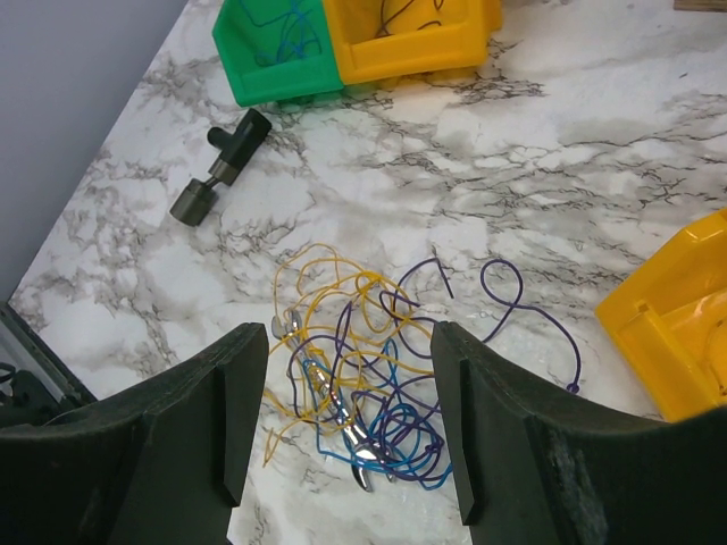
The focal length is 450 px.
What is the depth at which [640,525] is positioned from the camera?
46 millimetres

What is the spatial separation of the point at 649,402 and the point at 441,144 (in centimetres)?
21.8

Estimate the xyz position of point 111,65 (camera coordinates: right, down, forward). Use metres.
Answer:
(-0.365, -0.301, 0.632)

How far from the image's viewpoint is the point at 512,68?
13.05 inches

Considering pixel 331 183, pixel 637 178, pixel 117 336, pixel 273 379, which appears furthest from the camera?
pixel 117 336

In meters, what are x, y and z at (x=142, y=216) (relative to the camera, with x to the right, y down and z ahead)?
(-0.249, -0.065, 0.494)

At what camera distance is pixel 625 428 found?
6.1 cm

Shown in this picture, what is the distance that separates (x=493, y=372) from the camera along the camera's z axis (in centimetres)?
9.7

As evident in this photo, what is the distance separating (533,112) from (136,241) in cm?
41.2

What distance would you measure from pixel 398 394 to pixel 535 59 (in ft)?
0.85

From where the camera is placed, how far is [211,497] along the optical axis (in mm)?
100

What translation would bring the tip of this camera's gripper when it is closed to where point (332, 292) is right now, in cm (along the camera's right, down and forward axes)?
(-2.0, -0.6, 18.8)

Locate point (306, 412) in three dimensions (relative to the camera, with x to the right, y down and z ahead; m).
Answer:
(-0.042, 0.097, 0.313)

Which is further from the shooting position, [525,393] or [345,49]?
[345,49]

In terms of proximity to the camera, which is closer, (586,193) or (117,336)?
(586,193)

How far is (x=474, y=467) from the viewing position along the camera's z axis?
10.4 cm

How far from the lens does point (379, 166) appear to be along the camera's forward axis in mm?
358

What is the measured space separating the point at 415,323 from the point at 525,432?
228mm

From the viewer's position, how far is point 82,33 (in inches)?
23.39

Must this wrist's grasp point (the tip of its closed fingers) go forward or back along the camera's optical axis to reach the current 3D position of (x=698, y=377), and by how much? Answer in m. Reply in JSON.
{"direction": "forward", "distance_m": 0.033}

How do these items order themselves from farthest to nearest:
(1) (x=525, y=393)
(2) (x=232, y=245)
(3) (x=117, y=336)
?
(3) (x=117, y=336), (2) (x=232, y=245), (1) (x=525, y=393)

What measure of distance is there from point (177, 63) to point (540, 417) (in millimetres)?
650

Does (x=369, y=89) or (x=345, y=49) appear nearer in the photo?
(x=345, y=49)

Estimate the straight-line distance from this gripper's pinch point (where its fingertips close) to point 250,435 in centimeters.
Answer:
4.3

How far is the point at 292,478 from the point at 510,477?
0.26 metres

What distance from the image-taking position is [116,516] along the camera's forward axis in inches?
2.54

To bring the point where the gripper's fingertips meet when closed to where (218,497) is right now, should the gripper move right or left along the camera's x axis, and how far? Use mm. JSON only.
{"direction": "left", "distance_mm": 29}
